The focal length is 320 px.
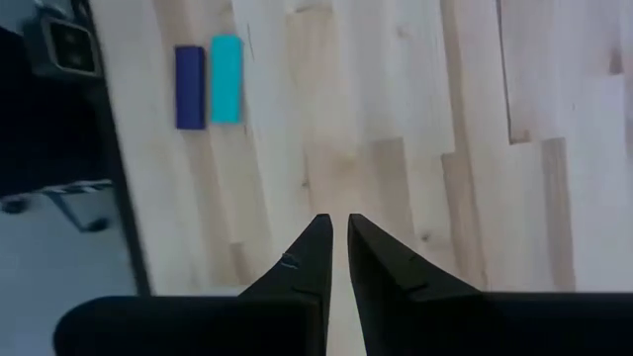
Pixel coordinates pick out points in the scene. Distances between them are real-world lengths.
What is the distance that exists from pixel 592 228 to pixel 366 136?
0.684 feet

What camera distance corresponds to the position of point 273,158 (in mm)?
303

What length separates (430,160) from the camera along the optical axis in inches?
11.15

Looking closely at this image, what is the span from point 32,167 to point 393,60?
38.6 centimetres

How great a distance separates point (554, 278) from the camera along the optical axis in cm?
28.2

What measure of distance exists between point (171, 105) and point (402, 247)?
294 mm

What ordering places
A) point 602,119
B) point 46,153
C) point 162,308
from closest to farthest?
point 162,308, point 602,119, point 46,153

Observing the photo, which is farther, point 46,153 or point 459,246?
point 46,153

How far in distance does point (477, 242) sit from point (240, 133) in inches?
9.38

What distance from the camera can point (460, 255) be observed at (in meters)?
0.29

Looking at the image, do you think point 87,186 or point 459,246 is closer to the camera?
point 459,246

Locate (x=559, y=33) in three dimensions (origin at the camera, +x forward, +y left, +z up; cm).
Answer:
(25.6, -19.6, 11.5)

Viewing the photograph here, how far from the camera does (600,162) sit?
0.26m

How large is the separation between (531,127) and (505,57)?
6.2 centimetres

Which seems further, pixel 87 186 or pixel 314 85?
pixel 87 186

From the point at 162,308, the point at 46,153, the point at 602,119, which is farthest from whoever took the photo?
the point at 46,153

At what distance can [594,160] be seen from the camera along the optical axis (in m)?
0.26

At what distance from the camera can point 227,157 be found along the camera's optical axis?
31.0 centimetres

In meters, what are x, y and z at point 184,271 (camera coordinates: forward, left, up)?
(0.333, 0.136, -0.100)

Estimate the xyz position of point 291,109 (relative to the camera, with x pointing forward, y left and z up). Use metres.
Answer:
(0.294, 0.022, 0.061)

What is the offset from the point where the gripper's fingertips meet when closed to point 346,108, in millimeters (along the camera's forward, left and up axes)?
(178, -17, 79)

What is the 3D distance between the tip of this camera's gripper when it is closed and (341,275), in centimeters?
21.6

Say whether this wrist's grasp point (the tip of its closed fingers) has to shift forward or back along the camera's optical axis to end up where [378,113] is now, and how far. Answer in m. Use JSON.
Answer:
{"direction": "forward", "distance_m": 0.175}

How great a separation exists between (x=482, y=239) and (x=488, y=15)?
0.19m

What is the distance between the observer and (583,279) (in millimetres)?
279

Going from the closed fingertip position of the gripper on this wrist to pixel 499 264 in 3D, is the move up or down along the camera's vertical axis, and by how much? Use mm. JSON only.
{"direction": "down", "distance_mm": 61}

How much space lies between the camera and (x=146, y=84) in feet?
1.02
